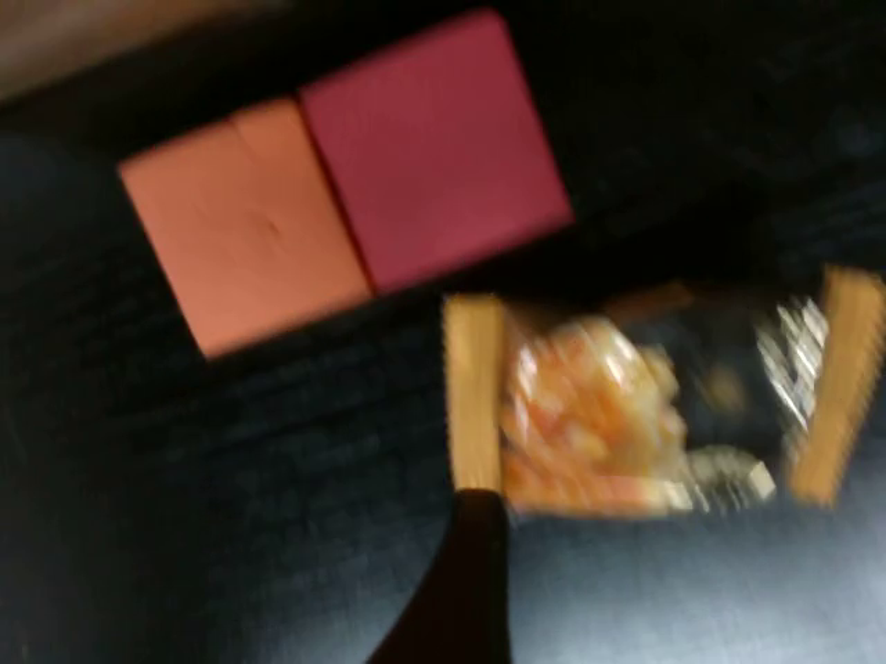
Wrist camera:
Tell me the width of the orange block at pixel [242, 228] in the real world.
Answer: Best guess: 3.5 cm.
